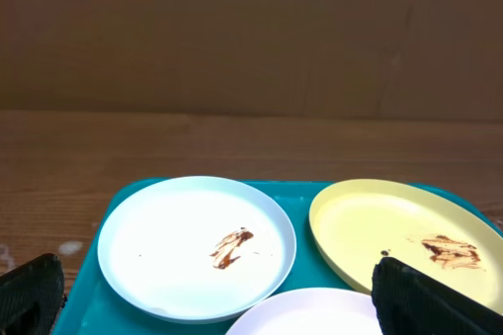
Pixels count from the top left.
Measured against the yellow-green plate at (377, 217), the tray at (97, 313) falls to the left in the image.
Sliding the yellow-green plate at (377, 217) over to the tray at (97, 313) would move it in the image in this vertical direction: down.
